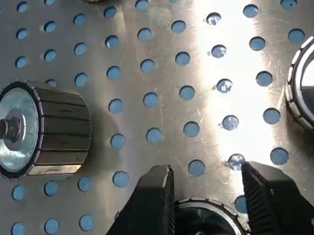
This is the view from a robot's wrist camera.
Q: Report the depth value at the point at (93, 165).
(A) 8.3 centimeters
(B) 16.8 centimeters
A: B
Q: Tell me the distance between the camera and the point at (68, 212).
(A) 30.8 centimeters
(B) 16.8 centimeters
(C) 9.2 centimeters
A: B
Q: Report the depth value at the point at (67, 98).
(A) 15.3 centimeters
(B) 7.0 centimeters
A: A
